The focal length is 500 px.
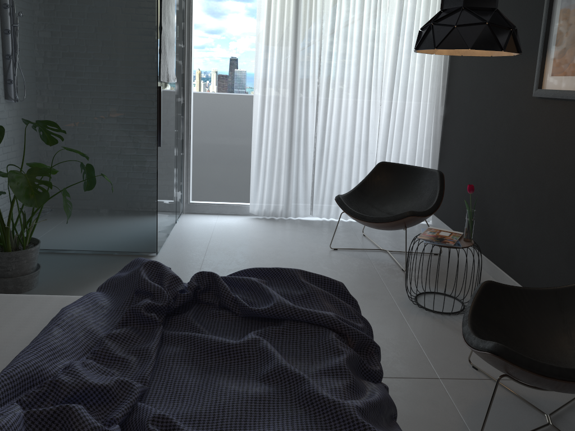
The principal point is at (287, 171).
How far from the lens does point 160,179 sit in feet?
12.4

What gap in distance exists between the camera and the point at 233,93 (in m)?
4.81

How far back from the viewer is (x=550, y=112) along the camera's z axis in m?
3.03

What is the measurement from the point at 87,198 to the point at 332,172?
7.42 feet

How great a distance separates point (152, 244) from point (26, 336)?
79.4 inches

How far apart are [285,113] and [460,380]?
9.76 feet

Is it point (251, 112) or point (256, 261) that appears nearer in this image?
point (256, 261)

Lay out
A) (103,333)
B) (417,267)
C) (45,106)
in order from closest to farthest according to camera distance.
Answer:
(103,333)
(45,106)
(417,267)

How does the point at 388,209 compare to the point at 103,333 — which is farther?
the point at 388,209

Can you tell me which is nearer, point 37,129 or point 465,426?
point 465,426

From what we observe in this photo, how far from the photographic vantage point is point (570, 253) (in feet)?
9.13

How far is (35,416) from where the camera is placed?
3.61 feet

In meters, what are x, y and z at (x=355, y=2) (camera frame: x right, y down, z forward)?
(0.63, -1.56, 4.60)

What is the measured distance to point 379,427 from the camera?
129cm

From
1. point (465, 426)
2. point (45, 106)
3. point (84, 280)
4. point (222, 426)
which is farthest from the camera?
point (45, 106)

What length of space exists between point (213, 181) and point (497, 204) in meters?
2.64

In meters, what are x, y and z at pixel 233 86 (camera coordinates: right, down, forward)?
(-0.52, -0.82, 4.80)

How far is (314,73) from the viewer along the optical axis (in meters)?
4.67

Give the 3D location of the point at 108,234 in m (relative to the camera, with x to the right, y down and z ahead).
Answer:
(-1.34, 0.47, 3.73)

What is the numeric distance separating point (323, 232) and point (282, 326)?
9.77ft

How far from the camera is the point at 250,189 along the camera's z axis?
4.87 m

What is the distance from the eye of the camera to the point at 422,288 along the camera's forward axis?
11.0 feet

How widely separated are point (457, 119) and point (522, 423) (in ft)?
9.47
